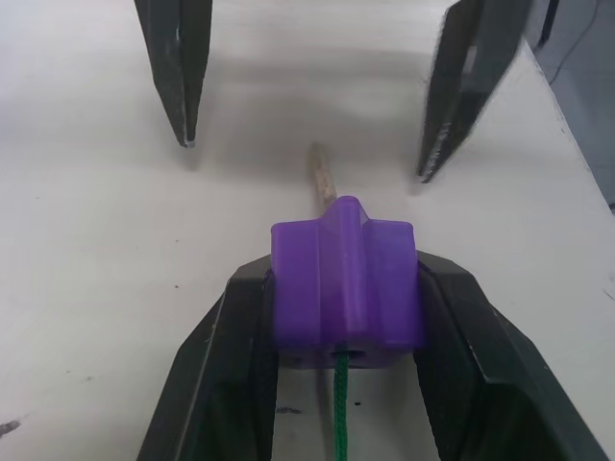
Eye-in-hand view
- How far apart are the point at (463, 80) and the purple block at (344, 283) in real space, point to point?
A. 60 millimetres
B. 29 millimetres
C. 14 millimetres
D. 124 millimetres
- A.
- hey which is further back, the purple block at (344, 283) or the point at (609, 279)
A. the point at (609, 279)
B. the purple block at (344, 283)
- A.
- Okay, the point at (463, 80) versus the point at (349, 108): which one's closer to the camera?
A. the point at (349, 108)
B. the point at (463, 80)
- B.
